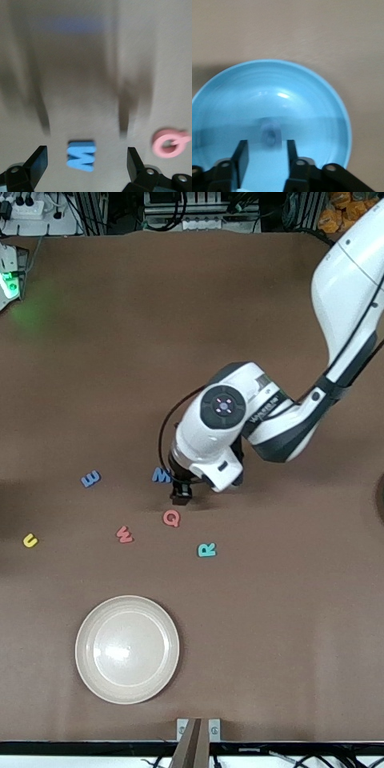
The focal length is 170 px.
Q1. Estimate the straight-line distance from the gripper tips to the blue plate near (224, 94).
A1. About 83 mm straight-line.

